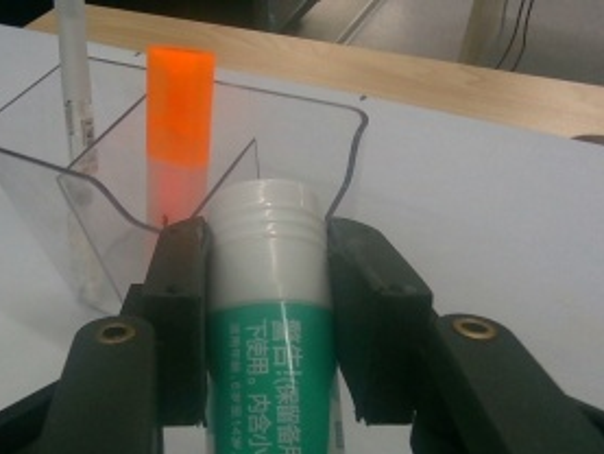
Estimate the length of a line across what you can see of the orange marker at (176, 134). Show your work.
True size ≈ 2.4 cm
Edge pixels: (146, 134), (209, 136)
Apparent size = sqrt((209 - 146)^2 + (136 - 134)^2) = 63 px
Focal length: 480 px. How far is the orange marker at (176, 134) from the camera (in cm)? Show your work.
Depth = focal length * true size / apparent size = 480 * 2.4 / 63 = 18.3 cm
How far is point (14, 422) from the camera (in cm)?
6.5
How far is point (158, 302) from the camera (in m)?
0.074
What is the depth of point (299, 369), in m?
0.082
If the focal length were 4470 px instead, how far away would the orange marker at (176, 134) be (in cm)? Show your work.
Depth = focal length * true size / apparent size = 4470 * 2.4 / 63 = 170.3 cm
